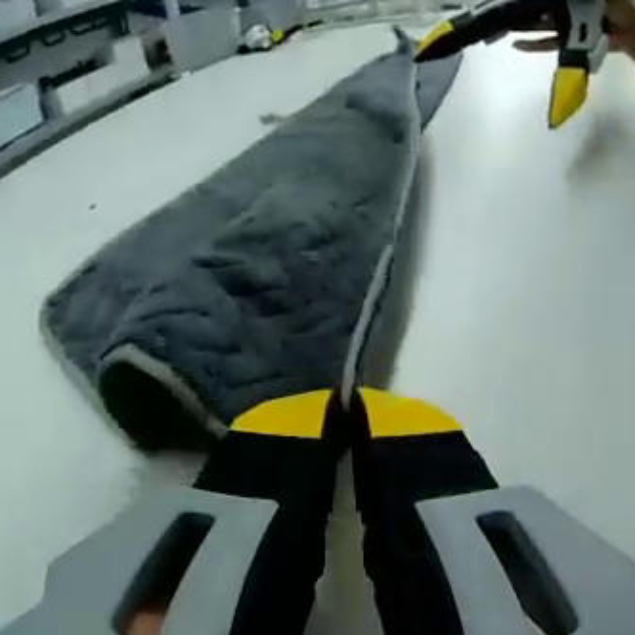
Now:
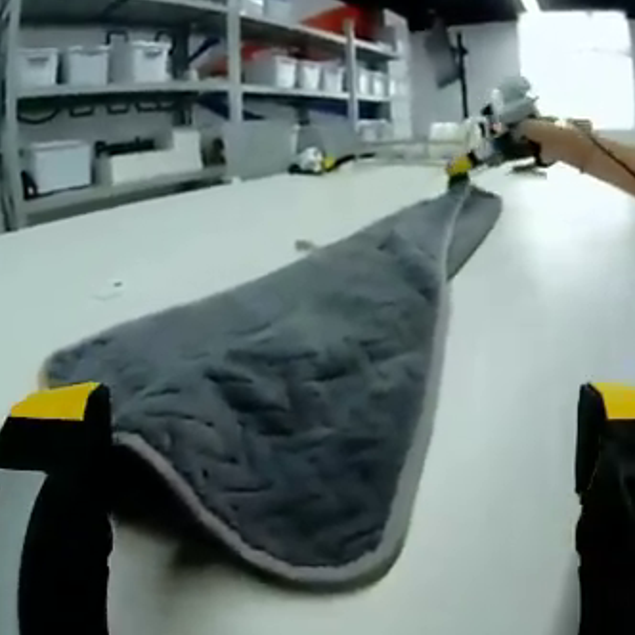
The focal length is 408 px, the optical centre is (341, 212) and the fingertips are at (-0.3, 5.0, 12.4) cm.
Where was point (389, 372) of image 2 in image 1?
[383, 229]
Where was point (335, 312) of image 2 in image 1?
[315, 179]
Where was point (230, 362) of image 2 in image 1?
[219, 250]
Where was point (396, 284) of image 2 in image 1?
[371, 139]
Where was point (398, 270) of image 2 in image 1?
[369, 126]
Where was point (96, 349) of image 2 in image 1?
[86, 278]
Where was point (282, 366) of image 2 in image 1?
[272, 242]
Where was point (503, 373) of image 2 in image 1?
[495, 217]
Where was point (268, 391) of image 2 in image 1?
[263, 269]
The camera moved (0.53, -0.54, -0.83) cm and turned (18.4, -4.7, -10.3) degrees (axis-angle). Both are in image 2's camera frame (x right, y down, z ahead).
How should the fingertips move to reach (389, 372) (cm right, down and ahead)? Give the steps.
Same point in image 1: (383, 229)
Lens distortion: too large to triangulate
Estimated depth ≈ 22.6 cm
Right of the camera ≈ 2.8 cm
Down from the camera ≈ 9.4 cm
Offset = (right, down, depth) - fingertips = (2.8, 9.4, 22.6) - (-0.3, 5.0, 12.4) = (3.1, 4.4, 10.2) cm
Between the fingers? no
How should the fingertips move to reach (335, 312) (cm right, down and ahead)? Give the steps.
Same point in image 1: (315, 179)
Lens distortion: small
Corrected for the turn = (315, 179) rotated by (-18.4, 4.7, 10.3) degrees = (343, 310)
Shift in x = 343 - 335 = 8 px, too small to triangulate
Estimated depth ≈ 30.0 cm
Right of the camera ≈ -0.4 cm
Down from the camera ≈ 7.6 cm
Offset = (right, down, depth) - fingertips = (-0.4, 7.6, 30.0) - (-0.3, 5.0, 12.4) = (-0.1, 2.6, 17.6) cm
Between the fingers? no
